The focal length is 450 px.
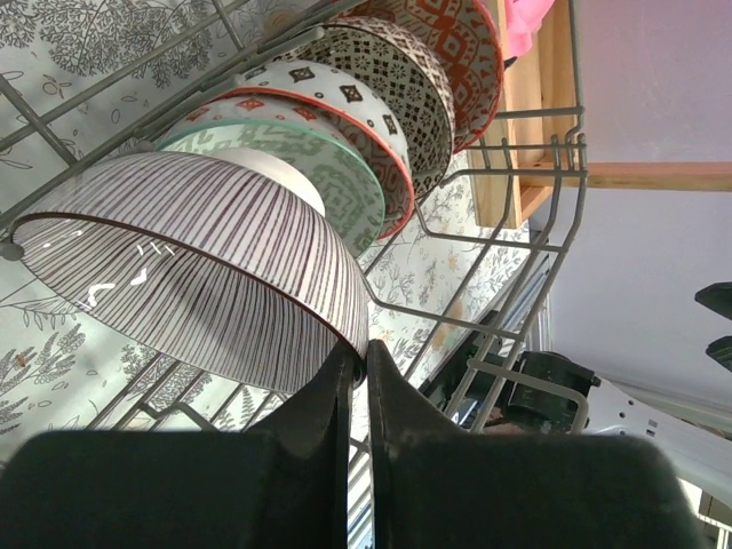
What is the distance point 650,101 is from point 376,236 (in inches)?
21.54

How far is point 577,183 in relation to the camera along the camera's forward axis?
550 mm

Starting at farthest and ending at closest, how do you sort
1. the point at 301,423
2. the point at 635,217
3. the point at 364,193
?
the point at 635,217
the point at 364,193
the point at 301,423

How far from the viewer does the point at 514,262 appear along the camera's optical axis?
665 millimetres

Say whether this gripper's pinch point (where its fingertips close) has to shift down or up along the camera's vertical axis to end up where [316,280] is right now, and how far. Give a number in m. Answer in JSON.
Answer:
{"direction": "up", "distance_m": 0.019}

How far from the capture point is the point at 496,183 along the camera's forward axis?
509mm

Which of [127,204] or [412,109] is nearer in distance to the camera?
[127,204]

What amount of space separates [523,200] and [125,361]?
46.7 cm

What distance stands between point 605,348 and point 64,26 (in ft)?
2.822

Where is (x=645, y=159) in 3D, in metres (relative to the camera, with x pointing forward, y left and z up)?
(0.617, -0.388, 0.171)

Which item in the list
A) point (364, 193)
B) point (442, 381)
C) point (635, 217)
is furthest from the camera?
point (635, 217)

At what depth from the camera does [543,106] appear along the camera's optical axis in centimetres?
64.5

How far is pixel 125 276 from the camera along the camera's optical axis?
0.158m

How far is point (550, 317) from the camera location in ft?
2.764

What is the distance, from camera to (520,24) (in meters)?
0.487

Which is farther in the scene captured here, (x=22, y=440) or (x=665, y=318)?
(x=665, y=318)

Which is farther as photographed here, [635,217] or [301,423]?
[635,217]

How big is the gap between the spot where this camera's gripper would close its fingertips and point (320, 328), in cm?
2.4

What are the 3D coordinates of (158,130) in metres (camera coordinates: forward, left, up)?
(0.203, 0.097, 0.069)

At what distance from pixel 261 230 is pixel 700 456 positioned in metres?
0.514

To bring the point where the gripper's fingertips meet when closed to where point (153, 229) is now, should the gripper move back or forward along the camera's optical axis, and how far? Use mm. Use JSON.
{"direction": "back", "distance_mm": 55}

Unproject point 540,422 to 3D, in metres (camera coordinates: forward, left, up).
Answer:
(0.471, -0.182, -0.151)

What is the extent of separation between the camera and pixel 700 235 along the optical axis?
24.26 inches

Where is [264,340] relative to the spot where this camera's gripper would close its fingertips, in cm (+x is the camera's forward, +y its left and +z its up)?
(3.0, 3.8, -0.5)

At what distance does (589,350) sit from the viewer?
2.716ft

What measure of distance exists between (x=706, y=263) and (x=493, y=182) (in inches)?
14.64

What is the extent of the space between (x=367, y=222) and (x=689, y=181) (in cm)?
42.7
